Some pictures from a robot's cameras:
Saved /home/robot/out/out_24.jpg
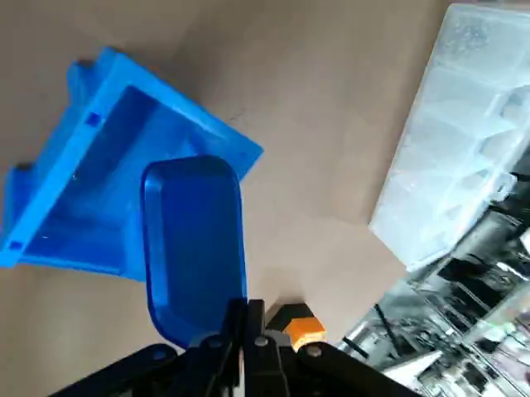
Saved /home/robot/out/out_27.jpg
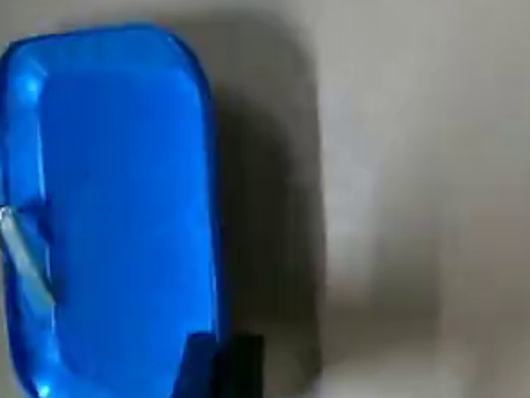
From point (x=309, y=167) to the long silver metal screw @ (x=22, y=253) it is 7.9 cm.
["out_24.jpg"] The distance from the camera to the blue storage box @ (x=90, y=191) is 26.4 cm.
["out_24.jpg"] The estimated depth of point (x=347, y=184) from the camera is 44.7 cm.
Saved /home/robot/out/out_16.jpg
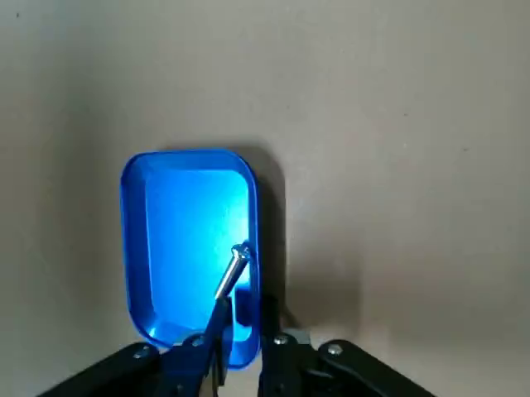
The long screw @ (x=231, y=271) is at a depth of 15.2 cm.
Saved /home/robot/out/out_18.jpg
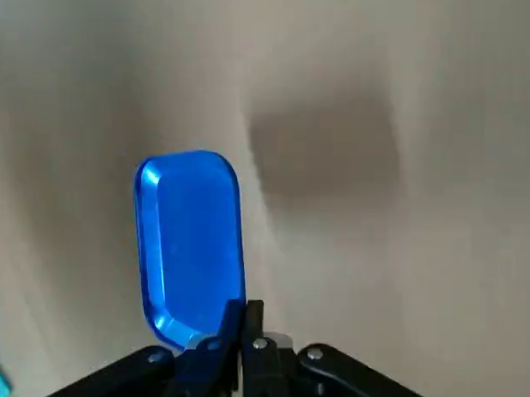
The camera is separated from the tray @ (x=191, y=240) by 17.3 cm.
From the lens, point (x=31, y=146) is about 38.2 cm away.
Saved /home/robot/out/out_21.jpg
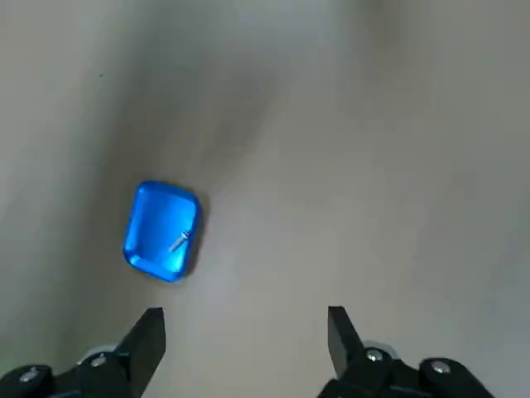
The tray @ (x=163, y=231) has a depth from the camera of 37.8 cm.
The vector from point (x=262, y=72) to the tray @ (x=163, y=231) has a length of 21.3 cm.
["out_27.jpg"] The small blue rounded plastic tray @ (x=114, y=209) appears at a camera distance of 17.5 cm.
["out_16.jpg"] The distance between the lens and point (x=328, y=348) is 10.3 cm.
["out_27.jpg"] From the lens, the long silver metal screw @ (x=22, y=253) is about 18.2 cm away.
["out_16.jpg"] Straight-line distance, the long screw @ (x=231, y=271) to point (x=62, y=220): 15.4 cm.
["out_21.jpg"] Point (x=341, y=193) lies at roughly 32.0 cm from the camera.
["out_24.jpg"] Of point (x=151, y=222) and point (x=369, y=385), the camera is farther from point (x=151, y=222).
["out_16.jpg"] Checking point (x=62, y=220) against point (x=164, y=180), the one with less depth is point (x=164, y=180).
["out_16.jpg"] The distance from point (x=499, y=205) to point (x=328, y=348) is 7.5 cm.
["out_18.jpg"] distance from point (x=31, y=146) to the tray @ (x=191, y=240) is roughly 32.3 cm
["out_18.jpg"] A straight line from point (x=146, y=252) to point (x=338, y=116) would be 14.1 cm long.
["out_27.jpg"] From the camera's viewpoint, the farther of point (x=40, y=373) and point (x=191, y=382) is point (x=40, y=373).
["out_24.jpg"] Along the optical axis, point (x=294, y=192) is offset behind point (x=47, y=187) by 22.8 cm.
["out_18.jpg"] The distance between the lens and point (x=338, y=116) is 21.1 cm.
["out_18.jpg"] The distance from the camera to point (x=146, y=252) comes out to 18.1 cm.
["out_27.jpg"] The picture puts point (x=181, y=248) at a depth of 16.8 cm.
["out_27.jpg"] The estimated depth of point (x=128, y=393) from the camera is 18.3 cm.
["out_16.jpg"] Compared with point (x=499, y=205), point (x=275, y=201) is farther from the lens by 4.0 cm.
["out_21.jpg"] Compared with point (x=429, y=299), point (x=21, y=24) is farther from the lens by 18.1 cm.
